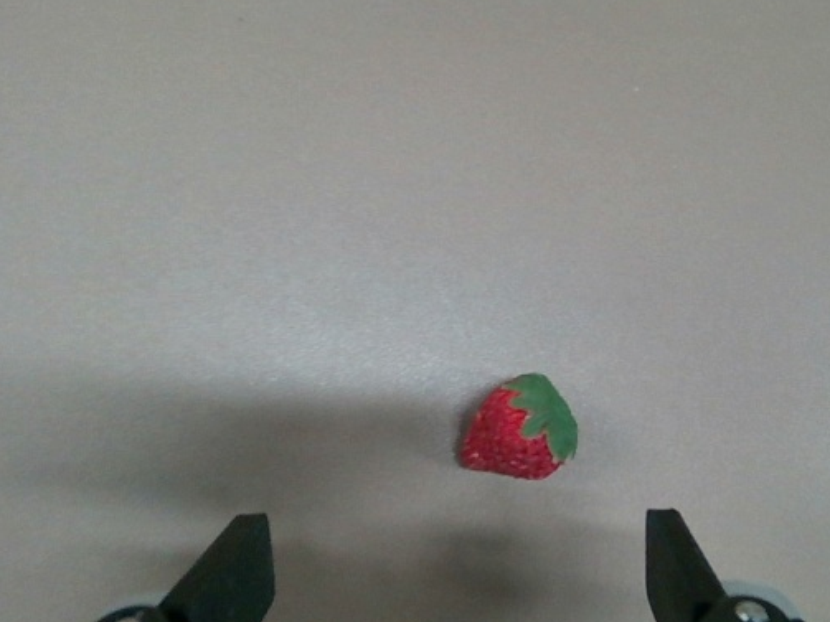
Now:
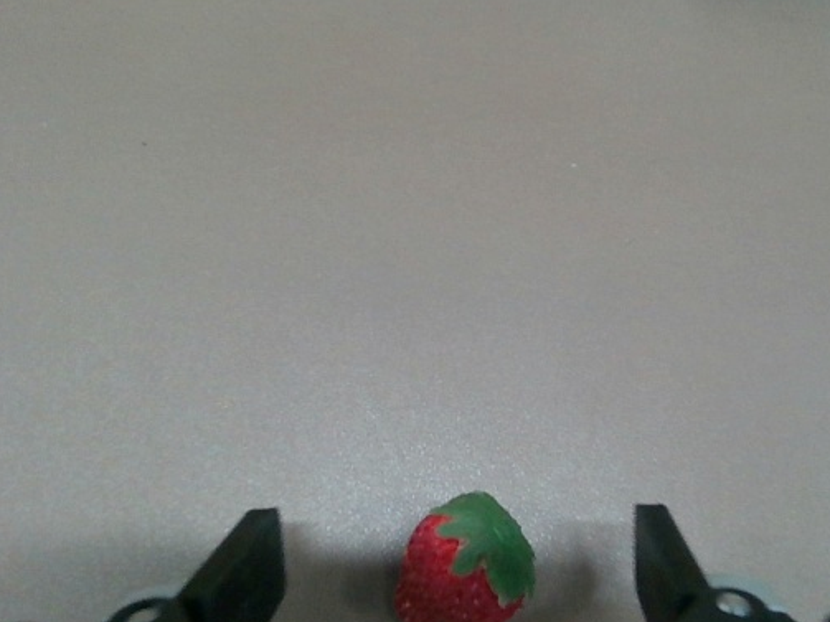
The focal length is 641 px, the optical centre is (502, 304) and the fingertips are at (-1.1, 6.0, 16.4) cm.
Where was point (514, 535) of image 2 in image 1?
[566, 411]
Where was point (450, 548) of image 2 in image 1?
[519, 416]
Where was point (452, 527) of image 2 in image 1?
[521, 400]
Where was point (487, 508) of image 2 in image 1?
[547, 388]
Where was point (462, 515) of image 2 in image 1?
[529, 392]
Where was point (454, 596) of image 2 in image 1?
[519, 452]
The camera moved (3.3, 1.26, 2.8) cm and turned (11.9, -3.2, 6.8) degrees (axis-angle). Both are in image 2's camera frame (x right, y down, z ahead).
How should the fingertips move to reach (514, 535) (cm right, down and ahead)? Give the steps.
In image 1: (566, 411)
Lens distortion: small
Without the rotation = (566, 411) rotated by (-11.9, 3.2, -6.8) degrees = (629, 545)
Parallax in x = 629 - 514 = 115 px
Pixels from centre = 629 - 502 = 127 px
Depth = (focal length * move right - pixels from centre * move ahead) / parallax = (641 * 3.3 - 127 * 2.8) / 115 = (2115.3 - 355.6) / 115 = 1759.7 / 115 = 15.3 cm
Right of the camera = (x - centre x) * depth / focal length = (514 - 502) * 15.3 / 641 = 0.3 cm
Down from the camera = (y - centre y) * depth / focal length = (535 - 304) * 15.3 / 641 = 5.5 cm
From the fingertips = (right, down, depth) - fingertips = (0.3, 5.5, 15.3) - (-1.1, 6.0, 16.4) = (1.4, -0.5, -1.1) cm
Between the fingers? yes
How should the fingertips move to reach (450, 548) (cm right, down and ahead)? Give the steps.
In image 1: (519, 416)
Lens distortion: small
Without the rotation = (519, 416) rotated by (-11.9, 3.2, -6.8) degrees = (579, 556)
Parallax in x = 579 - 450 = 129 px
Pixels from centre = 579 - 502 = 77 px
Depth = (focal length * move right - pixels from centre * move ahead) / parallax = (641 * 3.3 - 77 * 2.8) / 129 = (2115.3 - 215.6) / 129 = 1899.7 / 129 = 14.7 cm
Right of the camera = (x - centre x) * depth / focal length = (450 - 502) * 14.7 / 641 = -1.2 cm
Down from the camera = (y - centre y) * depth / focal length = (548 - 304) * 14.7 / 641 = 5.6 cm
From the fingertips = (right, down, depth) - fingertips = (-1.2, 5.6, 14.7) - (-1.1, 6.0, 16.4) = (-0.1, -0.4, -1.7) cm
Between the fingers? yes
